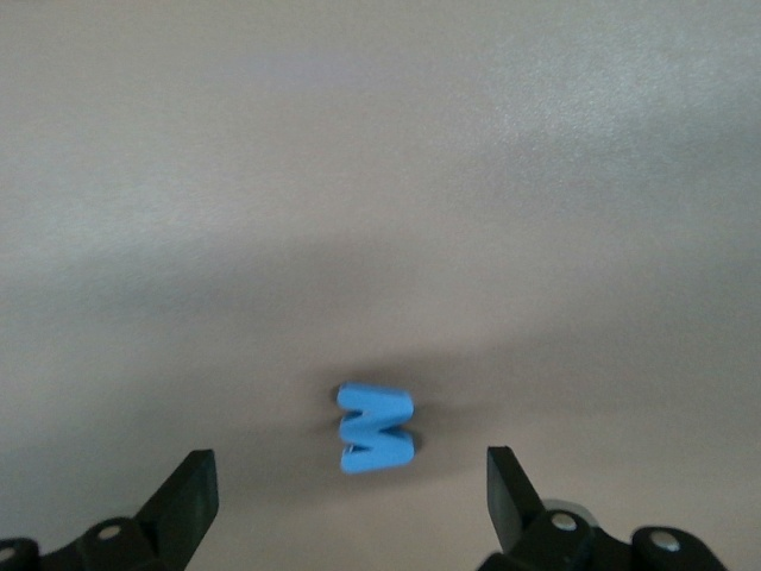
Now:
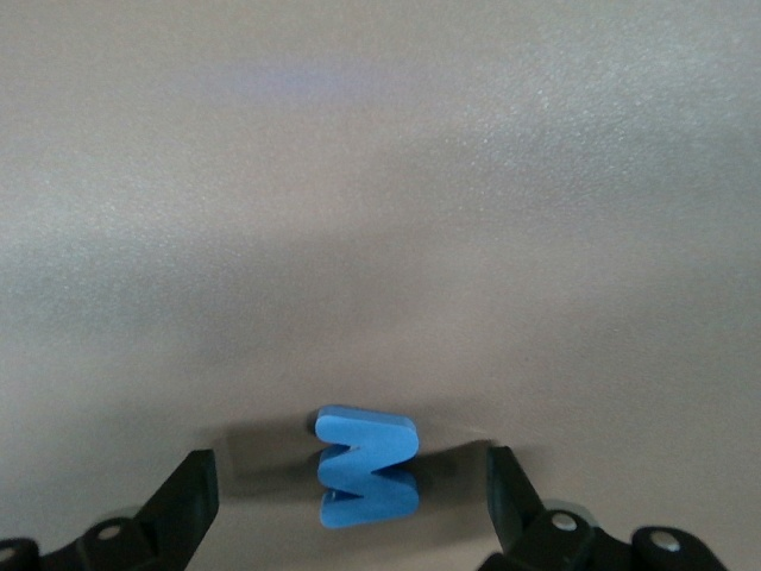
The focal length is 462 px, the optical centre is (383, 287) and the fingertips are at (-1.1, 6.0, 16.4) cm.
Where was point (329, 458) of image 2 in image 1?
[346, 421]
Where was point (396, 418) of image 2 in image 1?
[397, 391]
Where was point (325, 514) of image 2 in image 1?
[344, 463]
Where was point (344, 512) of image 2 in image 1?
[359, 461]
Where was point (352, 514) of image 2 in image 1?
[366, 463]
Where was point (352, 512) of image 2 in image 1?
[366, 461]
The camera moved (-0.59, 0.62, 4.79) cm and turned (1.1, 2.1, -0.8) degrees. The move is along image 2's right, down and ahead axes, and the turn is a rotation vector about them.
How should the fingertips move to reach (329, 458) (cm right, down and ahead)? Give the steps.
Match in image 1: (346, 421)
Lens distortion: small
With the camera's turn undone = (346, 421) rotated by (-1.1, -2.1, 0.8) degrees = (327, 431)
Disparity in y = 431 - 458 = -27 px
Pixels from centre = 431 - 287 = 144 px
Depth = (focal length · move down - pixels from centre · move ahead) / disparity = (462 · 0.62 - 144 · 4.79) / (-27) = (286.44 - 689.76) / (-27) = -403.32 / (-27) = 14.9 cm
Right of the camera = (x - centre x) · depth / focal length = (329 - 383) · 14.9 / 462 = -1.7 cm
Down from the camera = (y - centre y) · depth / focal length = (458 - 287) · 14.9 / 462 = 5.5 cm
From the fingertips = (right, down, depth) - fingertips = (-1.7, 5.5, 14.9) - (-1.1, 6.0, 16.4) = (-0.6, -0.5, -1.5) cm
Between the fingers? yes
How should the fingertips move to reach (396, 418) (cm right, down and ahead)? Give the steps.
Match in image 1: (397, 391)
Lens distortion: small
With the camera's turn undone = (397, 391) rotated by (-1.1, -2.1, 0.8) degrees = (379, 400)
Disparity in y = 400 - 418 = -18 px
Pixels from centre = 400 - 287 = 113 px
Depth = (focal length · move down - pixels from centre · move ahead) / disparity = (462 · 0.62 - 113 · 4.79) / (-18) = (286.44 - 541.27) / (-18) = -254.83 / (-18) = 14.2 cm
Right of the camera = (x - centre x) · depth / focal length = (396 - 383) · 14.2 / 462 = 0.4 cm
Down from the camera = (y - centre y) · depth / focal length = (418 - 287) · 14.2 / 462 = 4.0 cm
From the fingertips = (right, down, depth) - fingertips = (0.4, 4.0, 14.2) - (-1.1, 6.0, 16.4) = (1.5, -2.0, -2.2) cm
Between the fingers? no
